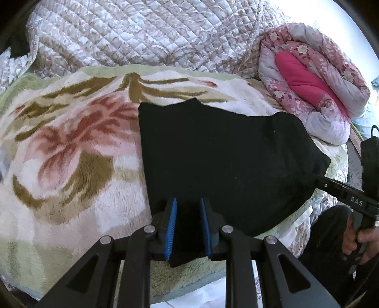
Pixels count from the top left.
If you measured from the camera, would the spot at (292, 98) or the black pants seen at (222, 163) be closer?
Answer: The black pants seen at (222, 163)
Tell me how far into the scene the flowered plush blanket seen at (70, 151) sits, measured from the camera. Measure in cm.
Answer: About 15.0 cm
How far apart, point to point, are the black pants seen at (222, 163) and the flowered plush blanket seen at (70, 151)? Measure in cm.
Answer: About 19.9 cm
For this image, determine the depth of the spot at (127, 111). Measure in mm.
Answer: About 212 mm
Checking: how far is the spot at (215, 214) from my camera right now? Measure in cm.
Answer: About 9.4 cm
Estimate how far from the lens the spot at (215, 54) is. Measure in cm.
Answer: About 40.6 cm
